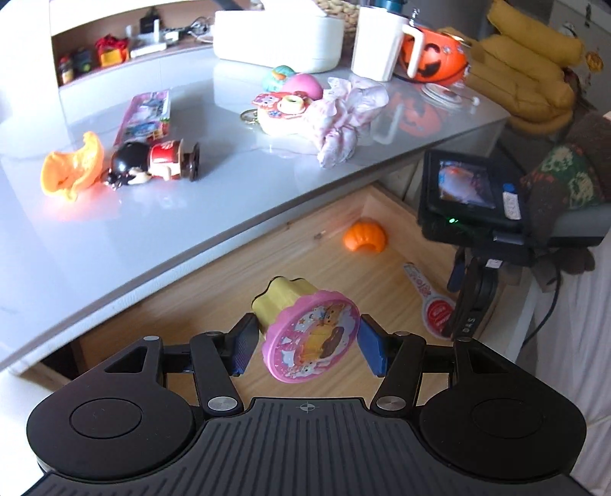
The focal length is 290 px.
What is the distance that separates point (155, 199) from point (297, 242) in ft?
0.680

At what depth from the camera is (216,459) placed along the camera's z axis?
1.72 inches

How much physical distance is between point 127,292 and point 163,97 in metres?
0.197

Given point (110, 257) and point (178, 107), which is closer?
point (110, 257)

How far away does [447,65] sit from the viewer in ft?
1.425

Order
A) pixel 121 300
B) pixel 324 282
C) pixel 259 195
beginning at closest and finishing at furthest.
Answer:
pixel 121 300 < pixel 259 195 < pixel 324 282

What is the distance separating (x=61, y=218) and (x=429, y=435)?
8.74 inches

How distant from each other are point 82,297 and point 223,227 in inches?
3.43

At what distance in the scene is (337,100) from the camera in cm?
17.4

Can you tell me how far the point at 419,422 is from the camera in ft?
0.179

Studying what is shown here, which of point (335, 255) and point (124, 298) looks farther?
point (335, 255)

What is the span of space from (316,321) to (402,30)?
469 millimetres

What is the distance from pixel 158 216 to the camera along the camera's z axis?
153mm

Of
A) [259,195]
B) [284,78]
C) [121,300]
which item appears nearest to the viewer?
[121,300]

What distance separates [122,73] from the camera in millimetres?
1092

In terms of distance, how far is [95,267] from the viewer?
12.5 cm

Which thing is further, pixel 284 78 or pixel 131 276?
pixel 284 78

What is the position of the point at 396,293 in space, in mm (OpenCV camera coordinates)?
(115, 46, 354)

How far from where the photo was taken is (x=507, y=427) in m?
0.045

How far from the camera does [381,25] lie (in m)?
0.335

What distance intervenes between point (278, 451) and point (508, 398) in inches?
2.30

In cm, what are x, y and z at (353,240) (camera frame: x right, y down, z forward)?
(6.5, -2.4, 39.2)

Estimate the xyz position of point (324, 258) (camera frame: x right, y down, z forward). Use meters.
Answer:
(0.023, 0.001, 0.372)
